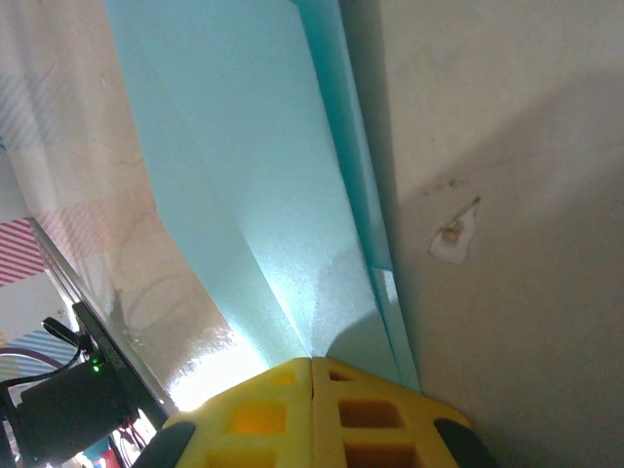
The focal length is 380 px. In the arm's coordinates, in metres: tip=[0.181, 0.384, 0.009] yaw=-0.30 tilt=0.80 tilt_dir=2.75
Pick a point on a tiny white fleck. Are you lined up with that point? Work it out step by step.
Tiny white fleck: pixel (453, 235)
Going straight down, the gripper lands at: (320, 375)
Gap right in the image ≈ 0.029 m
Gap up in the image ≈ 0.047 m
Image right, in the arm's axes = (cos(yaw), sin(yaw)) = (cos(-0.30), sin(-0.30)) = (0.955, -0.296)
Image up, in the arm's axes = (-sin(yaw), cos(yaw)) = (0.296, 0.955)
Move = gap right * image right + gap up * image up = 0.029 * (0.955, -0.296) + 0.047 * (0.296, 0.955) = (0.042, 0.036) m
Target = tip + move = (0.181, 0.384) + (0.042, 0.036) = (0.223, 0.420) m
Length of the move = sqrt(0.042^2 + 0.036^2) = 0.055 m
Lined up (within 0.02 m)? 0.055 >= 0.02, so no
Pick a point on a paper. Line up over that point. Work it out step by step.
Paper: pixel (245, 175)
Going straight down, the gripper lands at: (320, 375)
Gap right in the image ≈ -0.019 m
Gap up in the image ≈ 0.048 m
Image right, in the arm's axes = (cos(yaw), sin(yaw)) = (cos(-0.30), sin(-0.30)) = (0.955, -0.296)
Image up, in the arm's axes = (-sin(yaw), cos(yaw)) = (0.296, 0.955)
Move = gap right * image right + gap up * image up = -0.019 * (0.955, -0.296) + 0.048 * (0.296, 0.955) = (-0.004, 0.051) m
Target = tip + move = (0.181, 0.384) + (-0.004, 0.051) = (0.177, 0.435) m
Length of the move = sqrt((-0.004)^2 + 0.051^2) = 0.051 m
Lined up to begin with (within 0.02 m)? 0.051 >= 0.02, so no
